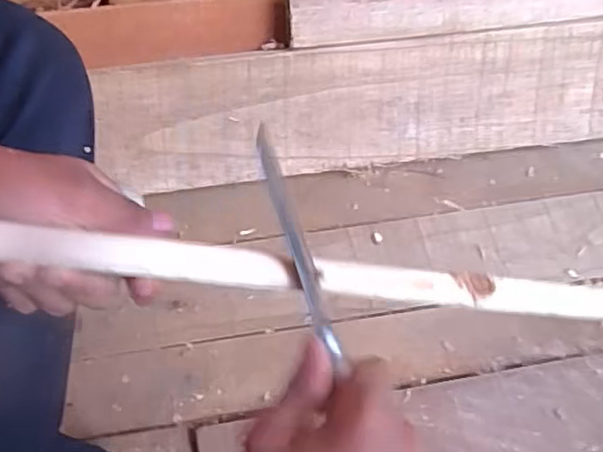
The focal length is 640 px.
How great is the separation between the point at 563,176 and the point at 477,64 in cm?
15.3

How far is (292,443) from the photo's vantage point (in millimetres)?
339

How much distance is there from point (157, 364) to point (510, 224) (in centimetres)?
37.1

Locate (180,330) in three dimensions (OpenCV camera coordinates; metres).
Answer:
(-0.111, 0.092, 0.567)

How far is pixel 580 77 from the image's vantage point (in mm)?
692

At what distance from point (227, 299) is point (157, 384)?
0.096 m

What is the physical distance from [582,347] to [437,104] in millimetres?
255

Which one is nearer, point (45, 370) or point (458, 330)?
point (45, 370)

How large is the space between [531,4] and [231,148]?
0.317 meters

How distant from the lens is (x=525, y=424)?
23.76 inches

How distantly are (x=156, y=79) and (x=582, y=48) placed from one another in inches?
16.46

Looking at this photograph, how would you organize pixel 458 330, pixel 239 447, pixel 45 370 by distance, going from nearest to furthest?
pixel 45 370
pixel 239 447
pixel 458 330

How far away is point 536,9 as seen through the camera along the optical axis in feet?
2.150

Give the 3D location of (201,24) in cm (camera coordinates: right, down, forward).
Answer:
(-9.3, -18.3, 56.6)

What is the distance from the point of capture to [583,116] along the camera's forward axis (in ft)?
2.321

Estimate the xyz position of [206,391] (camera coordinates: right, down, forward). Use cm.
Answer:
(-8.6, 14.2, 55.8)

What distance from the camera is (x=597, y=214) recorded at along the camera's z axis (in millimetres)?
709

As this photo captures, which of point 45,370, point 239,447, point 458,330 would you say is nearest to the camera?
point 45,370

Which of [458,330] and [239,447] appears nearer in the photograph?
[239,447]

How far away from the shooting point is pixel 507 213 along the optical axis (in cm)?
68.7

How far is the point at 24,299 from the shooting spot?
318 millimetres

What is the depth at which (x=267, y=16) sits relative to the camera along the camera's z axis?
584mm
